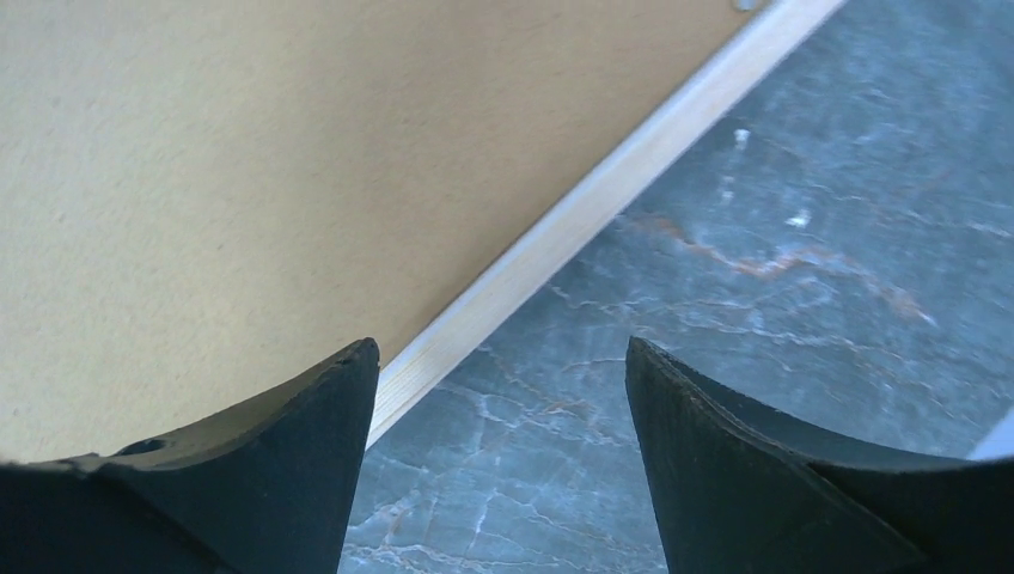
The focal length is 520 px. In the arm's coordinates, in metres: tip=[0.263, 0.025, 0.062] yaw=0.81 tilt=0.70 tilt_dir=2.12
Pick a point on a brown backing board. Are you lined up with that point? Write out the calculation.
Brown backing board: at (283, 162)
Going straight down, the gripper lands at: (475, 309)
Gap right in the image ≈ -0.065 m
Gap up in the image ≈ 0.054 m
Image right, in the arm's axes = (cos(yaw), sin(yaw)) = (cos(0.81), sin(0.81)) = (0.689, 0.724)
Image up, in the arm's axes = (-sin(yaw), cos(yaw)) = (-0.724, 0.689)
Move = gap right × image right + gap up × image up = -0.065 × (0.689, 0.724) + 0.054 × (-0.724, 0.689) = (-0.084, -0.010) m
New position = tip + move = (0.263, 0.025) + (-0.084, -0.010) = (0.179, 0.015) m
Length of the move = √((-0.084)² + (-0.010)²) = 0.085 m
Lined up (within 0.02 m)? 0.085 ≥ 0.02, so no
